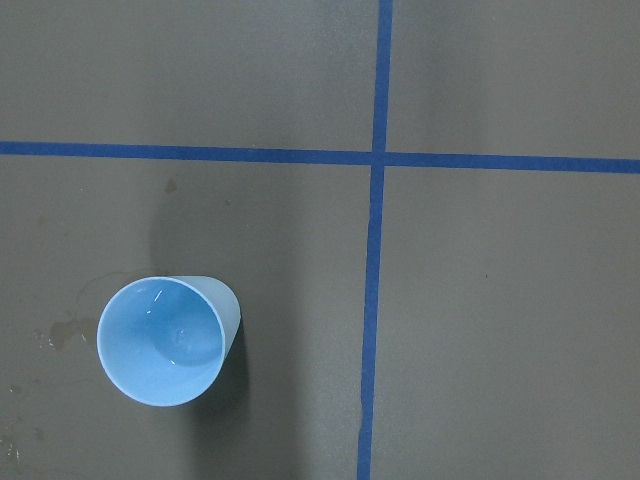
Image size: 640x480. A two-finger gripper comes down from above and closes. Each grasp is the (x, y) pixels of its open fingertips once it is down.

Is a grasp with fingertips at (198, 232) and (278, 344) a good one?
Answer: No

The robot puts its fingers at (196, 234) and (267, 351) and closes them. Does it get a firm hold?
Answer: No

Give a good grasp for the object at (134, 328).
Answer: [[166, 265], [234, 363]]

